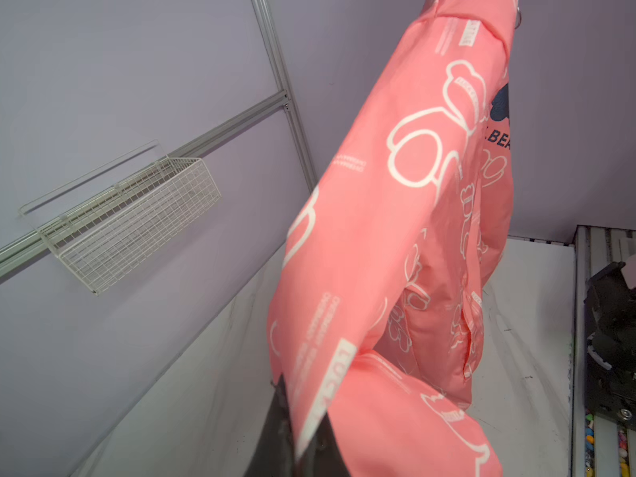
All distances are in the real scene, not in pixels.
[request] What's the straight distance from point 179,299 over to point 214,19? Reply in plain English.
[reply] The distance separating point 179,299 and point 214,19 is roughly 63.6 centimetres.
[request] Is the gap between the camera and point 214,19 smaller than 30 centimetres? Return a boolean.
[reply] False
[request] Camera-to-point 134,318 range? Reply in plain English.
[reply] The photo places point 134,318 at a depth of 58.9 centimetres.
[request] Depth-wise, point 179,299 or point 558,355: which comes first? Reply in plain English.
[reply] The nearer to the camera, of point 179,299 and point 558,355, is point 558,355.
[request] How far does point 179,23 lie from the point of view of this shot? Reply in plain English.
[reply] Relative to the camera, point 179,23 sits at a depth of 54.3 centimetres.
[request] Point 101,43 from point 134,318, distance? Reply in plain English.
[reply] Taking depth into account, point 101,43 and point 134,318 are 51.9 centimetres apart.
